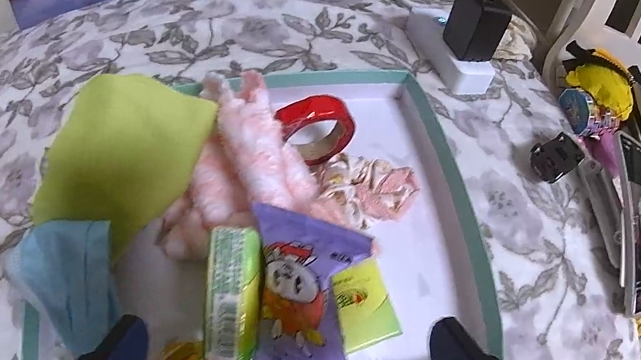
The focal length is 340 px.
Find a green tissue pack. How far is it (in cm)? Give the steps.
Position in the image: (232, 293)
Opposite edges: (206, 294), (259, 296)
Span in pixels = √((259 - 206)² + (296 - 294)²) = 53 px
Actual span ≈ 2.5 cm
Depth = focal length · actual span / span in pixels = 340 · 2.5 / 53 = 16.0 cm
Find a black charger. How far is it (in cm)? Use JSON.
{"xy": [473, 34], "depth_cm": 23.1}
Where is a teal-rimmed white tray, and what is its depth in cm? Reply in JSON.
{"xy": [473, 227], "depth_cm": 19.3}
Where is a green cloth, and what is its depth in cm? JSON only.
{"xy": [124, 161], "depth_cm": 17.1}
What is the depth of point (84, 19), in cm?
37.8
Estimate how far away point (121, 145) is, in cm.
17.0
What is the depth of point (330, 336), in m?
0.14
